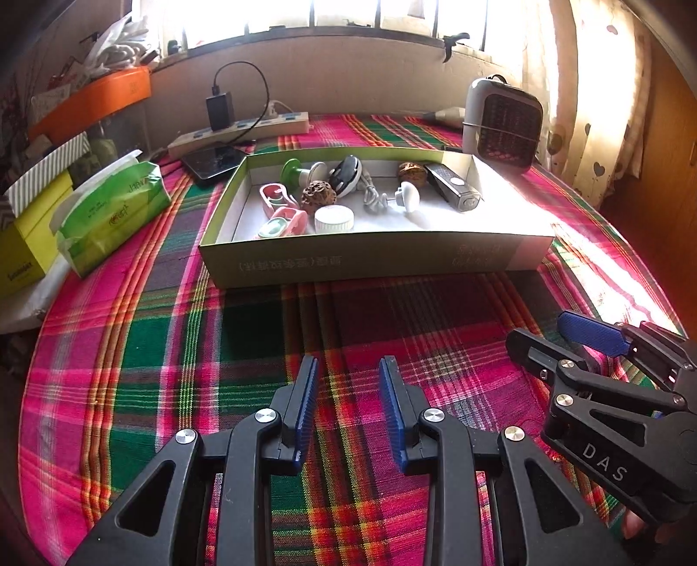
Is the spot at pixel <409, 467> out past 0.04 m from the camera?
yes
Guess how far the spot at pixel <257, 458> is from the lens. Answer in metres.
It's roughly 0.061 m from the lens.
Which is nearer in depth, the spot at pixel <347, 216> or the spot at pixel <414, 379>?
The spot at pixel <414, 379> is nearer the lens.
How far back from the spot at pixel <197, 375> is the spot at pixel <556, 259> along the optical axis? Answer in metres.
The gap is 0.067 m.
How far from the spot at pixel <409, 467> is the spot at pixel <197, 375>? Answer in metres.
About 0.114 m.
